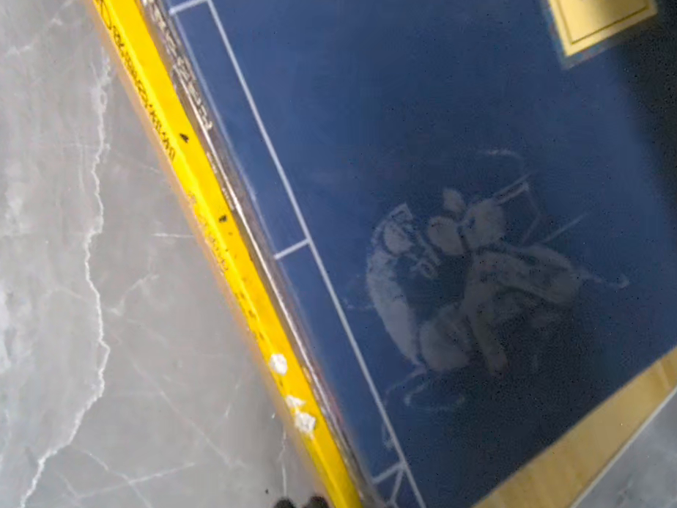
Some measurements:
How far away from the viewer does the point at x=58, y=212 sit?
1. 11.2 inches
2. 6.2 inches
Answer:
2
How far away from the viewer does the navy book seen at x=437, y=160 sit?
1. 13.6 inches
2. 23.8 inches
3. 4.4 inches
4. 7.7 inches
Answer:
3
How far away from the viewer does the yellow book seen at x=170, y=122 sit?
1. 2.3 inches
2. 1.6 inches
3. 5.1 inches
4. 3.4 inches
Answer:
3
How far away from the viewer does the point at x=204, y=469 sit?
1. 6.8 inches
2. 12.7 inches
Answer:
1
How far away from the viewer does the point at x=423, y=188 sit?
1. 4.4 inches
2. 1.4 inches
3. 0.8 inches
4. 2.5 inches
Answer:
1
